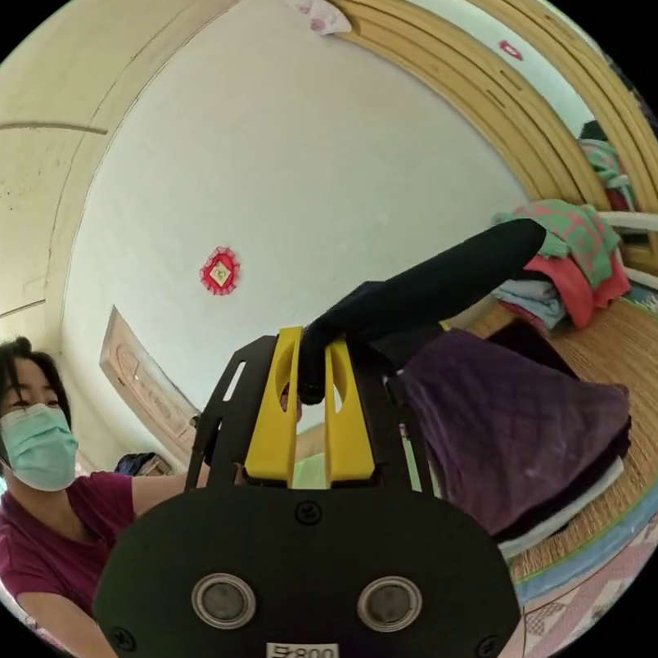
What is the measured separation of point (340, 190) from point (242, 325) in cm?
110.3

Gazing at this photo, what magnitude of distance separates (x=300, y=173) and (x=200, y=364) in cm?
163.4

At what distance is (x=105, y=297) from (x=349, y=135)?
2795 mm

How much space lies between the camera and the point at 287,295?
4.836 feet

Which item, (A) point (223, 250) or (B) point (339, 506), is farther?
(A) point (223, 250)

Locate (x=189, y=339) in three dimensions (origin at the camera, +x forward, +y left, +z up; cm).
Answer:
(169.3, 115.2, -7.7)

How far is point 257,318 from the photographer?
155.1 centimetres

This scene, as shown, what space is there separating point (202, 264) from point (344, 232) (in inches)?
40.09

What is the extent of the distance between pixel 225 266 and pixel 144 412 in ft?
8.47

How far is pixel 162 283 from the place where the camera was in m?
1.58

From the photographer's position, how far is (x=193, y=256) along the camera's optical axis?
1467 millimetres

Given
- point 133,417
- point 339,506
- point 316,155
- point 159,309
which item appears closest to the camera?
point 339,506

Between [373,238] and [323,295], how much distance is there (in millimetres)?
461

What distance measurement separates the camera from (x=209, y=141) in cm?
115.8

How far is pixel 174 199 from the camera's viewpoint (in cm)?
133.0

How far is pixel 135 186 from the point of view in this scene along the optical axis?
132.8 cm

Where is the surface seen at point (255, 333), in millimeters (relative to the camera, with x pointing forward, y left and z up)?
(1575, 517, -29)

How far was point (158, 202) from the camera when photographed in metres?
1.35

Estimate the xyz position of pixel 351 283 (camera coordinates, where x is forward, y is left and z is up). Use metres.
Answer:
(1.403, -0.139, 0.279)

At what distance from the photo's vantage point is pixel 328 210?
1281mm

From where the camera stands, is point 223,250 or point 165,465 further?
point 165,465

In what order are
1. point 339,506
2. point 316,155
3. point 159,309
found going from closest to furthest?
point 339,506
point 316,155
point 159,309
